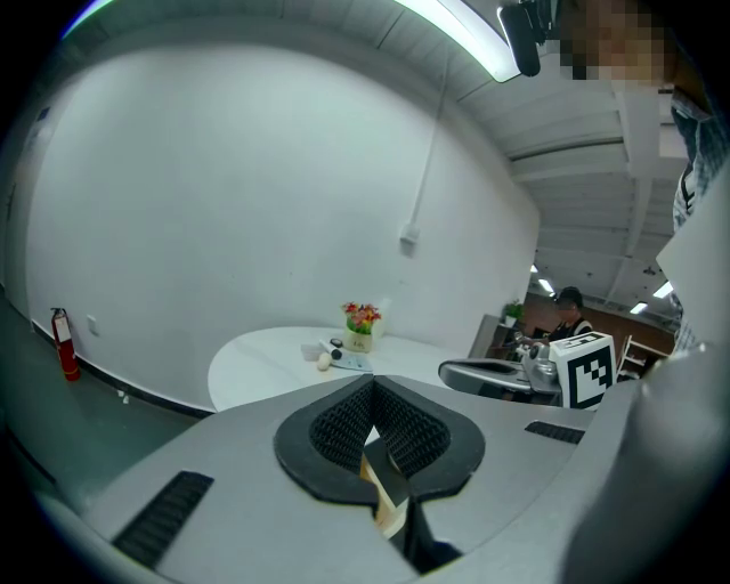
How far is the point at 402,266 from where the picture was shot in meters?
0.91

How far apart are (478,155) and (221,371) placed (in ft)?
6.05

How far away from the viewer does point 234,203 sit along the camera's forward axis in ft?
1.83

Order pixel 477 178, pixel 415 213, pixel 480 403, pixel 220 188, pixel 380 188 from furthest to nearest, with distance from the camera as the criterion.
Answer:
pixel 477 178 → pixel 415 213 → pixel 380 188 → pixel 220 188 → pixel 480 403

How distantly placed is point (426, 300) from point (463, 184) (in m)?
0.84

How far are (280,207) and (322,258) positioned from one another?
28.7 cm

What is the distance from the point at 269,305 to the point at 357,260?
1.474ft

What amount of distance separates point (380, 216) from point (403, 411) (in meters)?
0.85

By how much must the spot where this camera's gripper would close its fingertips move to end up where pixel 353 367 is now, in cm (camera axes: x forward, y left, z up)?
(42.6, 5.8, -19.8)

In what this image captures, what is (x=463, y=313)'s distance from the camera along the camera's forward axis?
3.865ft

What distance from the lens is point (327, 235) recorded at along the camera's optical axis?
0.73 metres

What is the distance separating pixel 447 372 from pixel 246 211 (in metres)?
0.83

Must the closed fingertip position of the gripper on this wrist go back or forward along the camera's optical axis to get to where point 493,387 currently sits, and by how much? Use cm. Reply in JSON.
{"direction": "forward", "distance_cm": 3.3}

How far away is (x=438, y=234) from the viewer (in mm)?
959

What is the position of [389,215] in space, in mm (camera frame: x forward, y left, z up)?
(823, -106, 386)

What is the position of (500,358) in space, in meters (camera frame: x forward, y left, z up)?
(1.421, -1.322, -0.677)

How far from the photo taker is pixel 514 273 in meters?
1.41

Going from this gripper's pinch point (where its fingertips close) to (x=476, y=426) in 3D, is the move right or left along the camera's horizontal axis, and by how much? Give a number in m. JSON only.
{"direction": "right", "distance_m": 0.035}

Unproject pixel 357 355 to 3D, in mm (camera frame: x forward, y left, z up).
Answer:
(623, 41, -240)

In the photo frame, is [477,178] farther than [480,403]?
Yes

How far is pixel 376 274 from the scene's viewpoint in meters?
0.86

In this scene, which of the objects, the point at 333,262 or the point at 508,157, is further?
the point at 508,157

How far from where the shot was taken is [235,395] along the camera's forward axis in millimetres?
276

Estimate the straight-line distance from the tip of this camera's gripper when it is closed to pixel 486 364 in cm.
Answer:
16.9

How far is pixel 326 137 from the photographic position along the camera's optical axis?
629 mm

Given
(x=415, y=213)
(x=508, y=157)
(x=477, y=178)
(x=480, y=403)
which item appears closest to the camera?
(x=480, y=403)
